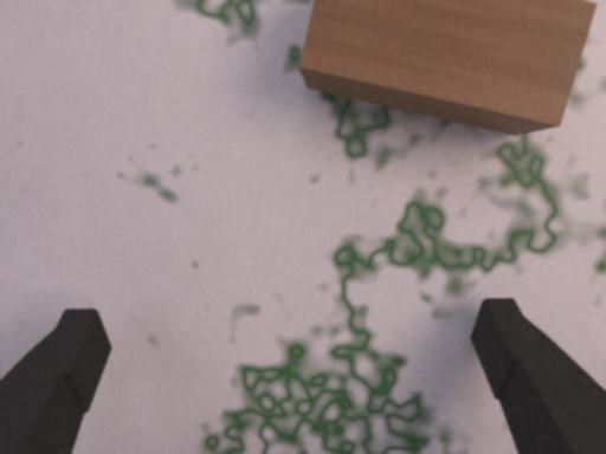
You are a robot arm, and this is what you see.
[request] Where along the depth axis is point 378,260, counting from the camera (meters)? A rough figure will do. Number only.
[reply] 0.14
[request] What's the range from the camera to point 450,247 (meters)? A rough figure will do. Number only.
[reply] 0.14
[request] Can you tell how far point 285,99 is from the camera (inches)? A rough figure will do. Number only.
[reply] 5
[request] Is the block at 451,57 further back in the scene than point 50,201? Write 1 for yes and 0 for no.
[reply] 0
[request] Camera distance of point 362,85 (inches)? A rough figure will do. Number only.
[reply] 4
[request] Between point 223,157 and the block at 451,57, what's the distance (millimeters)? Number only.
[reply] 70
